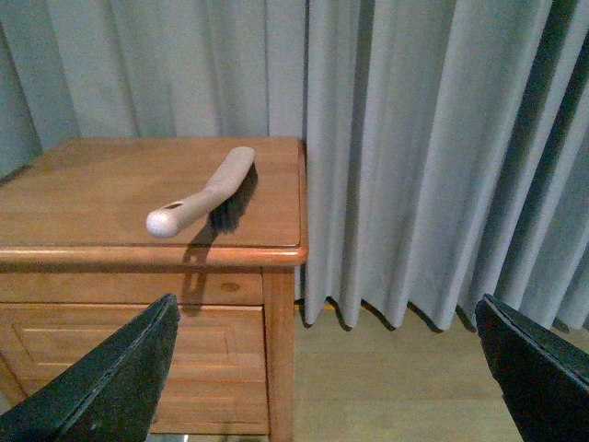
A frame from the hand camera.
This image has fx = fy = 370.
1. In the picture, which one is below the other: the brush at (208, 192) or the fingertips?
The fingertips.
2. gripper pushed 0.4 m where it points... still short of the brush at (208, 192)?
Nope.
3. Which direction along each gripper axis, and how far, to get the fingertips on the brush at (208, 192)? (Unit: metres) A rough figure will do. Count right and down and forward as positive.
(-0.10, 0.09, 0.28)
